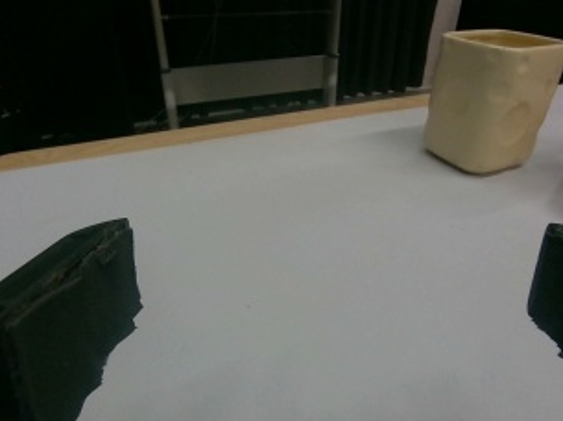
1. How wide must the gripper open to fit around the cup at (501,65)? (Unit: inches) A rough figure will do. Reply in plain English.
Around 4 inches across.
